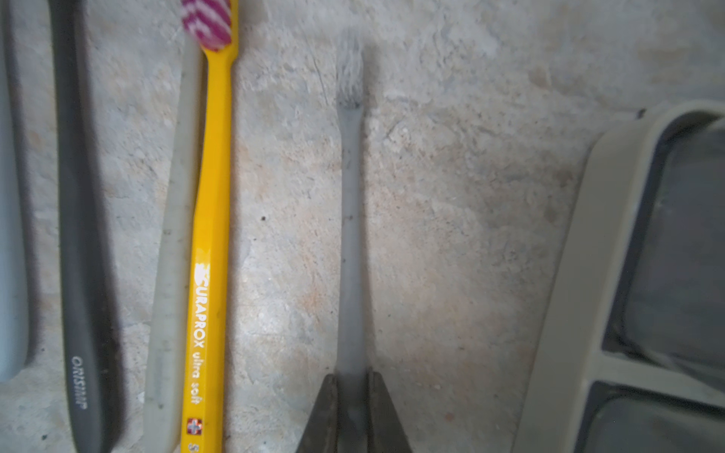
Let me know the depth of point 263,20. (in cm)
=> 9.7 cm.
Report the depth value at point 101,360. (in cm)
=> Depth: 9.6 cm.
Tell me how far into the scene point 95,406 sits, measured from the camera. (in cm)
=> That's 9.5 cm.
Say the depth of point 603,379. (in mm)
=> 78 mm from the camera.
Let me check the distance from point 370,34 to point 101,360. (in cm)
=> Looks like 15.3 cm.
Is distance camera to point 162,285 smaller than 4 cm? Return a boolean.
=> false
